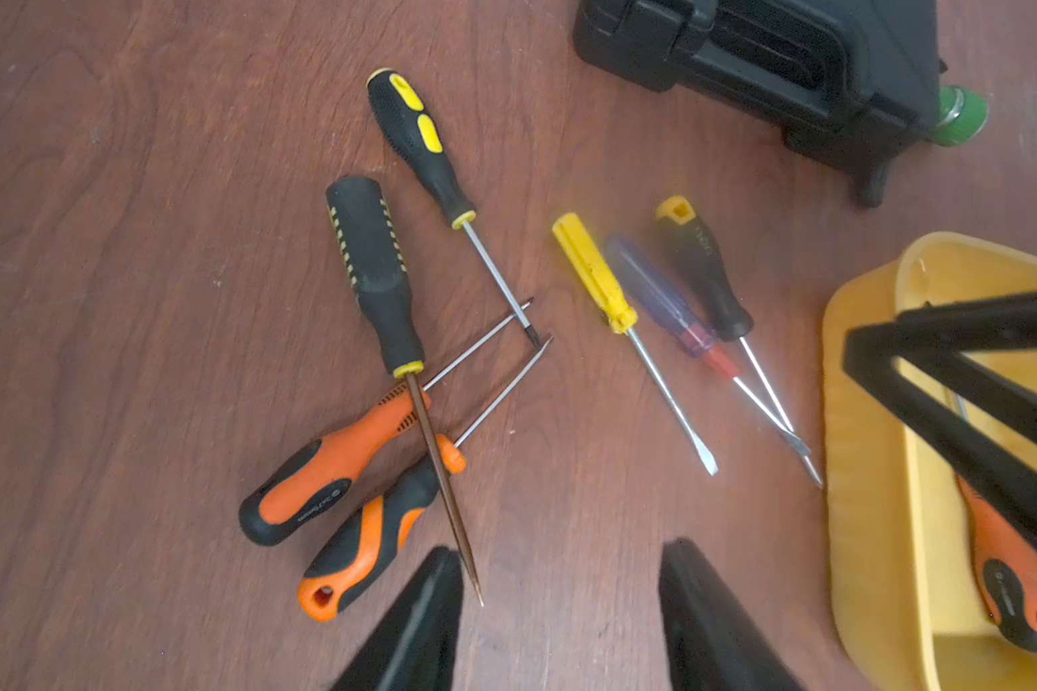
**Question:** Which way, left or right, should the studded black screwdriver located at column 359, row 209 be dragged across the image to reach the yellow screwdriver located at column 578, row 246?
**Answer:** right

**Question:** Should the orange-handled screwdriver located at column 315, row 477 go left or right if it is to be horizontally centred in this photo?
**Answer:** right

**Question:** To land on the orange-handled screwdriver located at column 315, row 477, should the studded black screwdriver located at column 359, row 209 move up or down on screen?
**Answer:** down

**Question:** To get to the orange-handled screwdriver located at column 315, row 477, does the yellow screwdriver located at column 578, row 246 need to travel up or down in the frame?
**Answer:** down

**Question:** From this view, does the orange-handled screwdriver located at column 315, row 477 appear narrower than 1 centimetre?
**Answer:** No.

